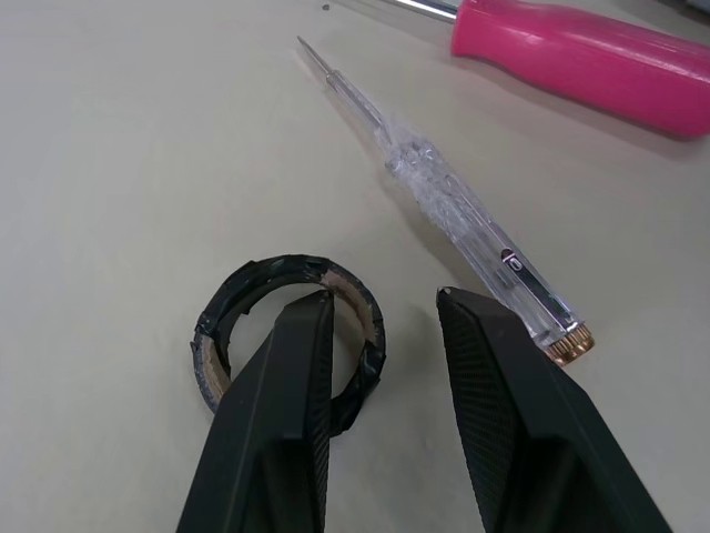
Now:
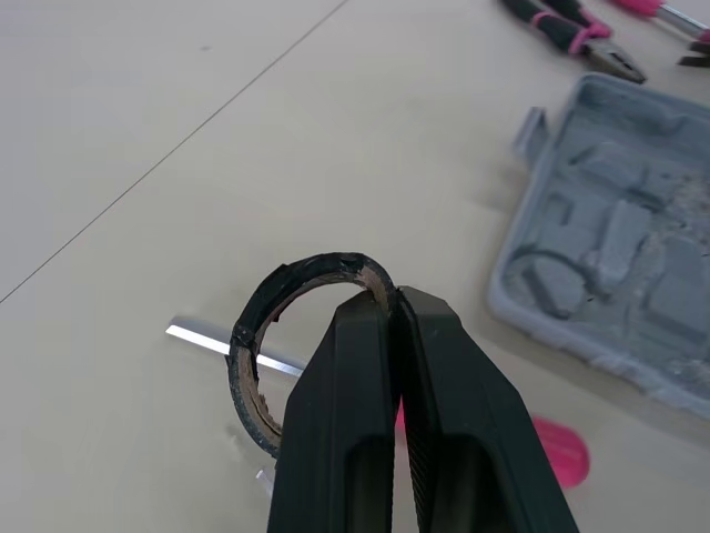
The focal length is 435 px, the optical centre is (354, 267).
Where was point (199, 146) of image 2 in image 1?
out of view
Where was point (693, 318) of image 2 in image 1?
out of view
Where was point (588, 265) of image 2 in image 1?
out of view
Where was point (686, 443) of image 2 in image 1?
out of view
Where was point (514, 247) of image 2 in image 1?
out of view
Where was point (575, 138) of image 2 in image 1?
out of view
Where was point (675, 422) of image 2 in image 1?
out of view
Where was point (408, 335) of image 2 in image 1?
on the gripper
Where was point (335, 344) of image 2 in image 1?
on the gripper
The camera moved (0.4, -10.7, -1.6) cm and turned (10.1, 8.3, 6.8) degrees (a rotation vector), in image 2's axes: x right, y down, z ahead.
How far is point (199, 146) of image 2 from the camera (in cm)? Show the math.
In image 1: out of view, so can't triangulate
Estimated depth ≈ 28.1 cm
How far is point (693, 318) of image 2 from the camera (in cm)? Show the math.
In image 1: out of view, so can't triangulate
Estimated depth ≈ 21.2 cm
